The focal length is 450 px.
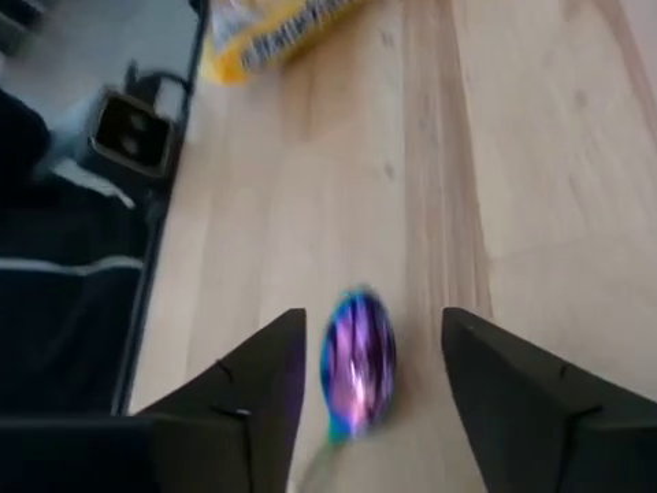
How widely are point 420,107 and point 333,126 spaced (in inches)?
1.41

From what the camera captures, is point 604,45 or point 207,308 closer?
point 604,45

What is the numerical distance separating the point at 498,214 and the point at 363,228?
0.042m

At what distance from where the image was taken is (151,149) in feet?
0.817

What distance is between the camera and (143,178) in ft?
0.801

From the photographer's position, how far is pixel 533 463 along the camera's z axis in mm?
66

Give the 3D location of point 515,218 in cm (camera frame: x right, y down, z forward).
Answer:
(4.5, -0.7, 10.6)

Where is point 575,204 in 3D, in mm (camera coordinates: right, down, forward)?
(56, -9, 98)

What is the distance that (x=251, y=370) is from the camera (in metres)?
0.071

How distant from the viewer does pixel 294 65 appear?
7.39 inches

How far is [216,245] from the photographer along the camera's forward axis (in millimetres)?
184

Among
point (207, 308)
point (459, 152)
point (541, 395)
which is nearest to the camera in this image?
point (541, 395)

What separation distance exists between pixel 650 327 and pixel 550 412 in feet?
0.122

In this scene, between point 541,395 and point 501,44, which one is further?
point 501,44

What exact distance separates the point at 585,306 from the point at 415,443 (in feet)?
0.164

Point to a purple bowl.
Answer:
(357, 359)

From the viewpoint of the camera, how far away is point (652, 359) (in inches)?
3.13

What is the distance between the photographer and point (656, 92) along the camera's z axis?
94mm
